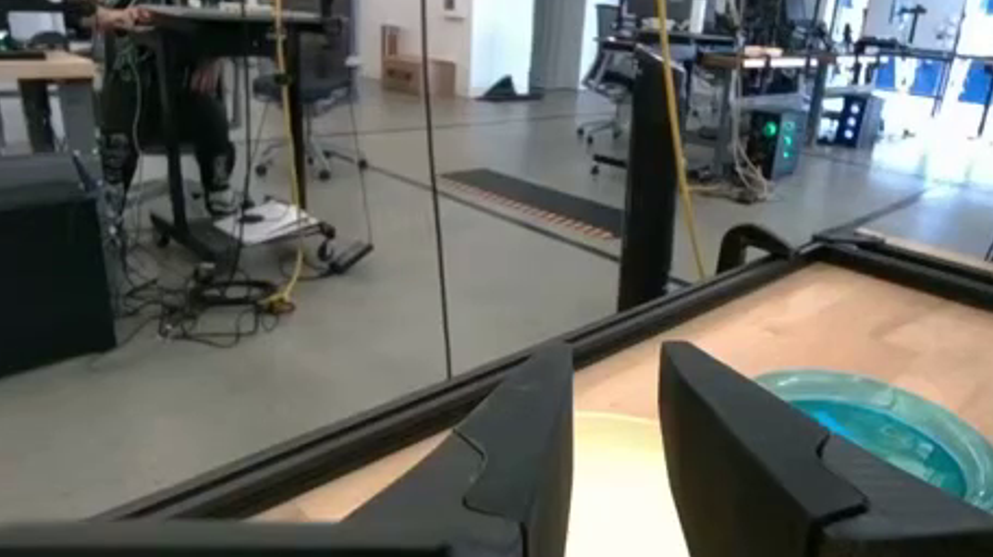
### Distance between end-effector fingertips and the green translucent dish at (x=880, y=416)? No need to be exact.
Approximately 0.42 m.

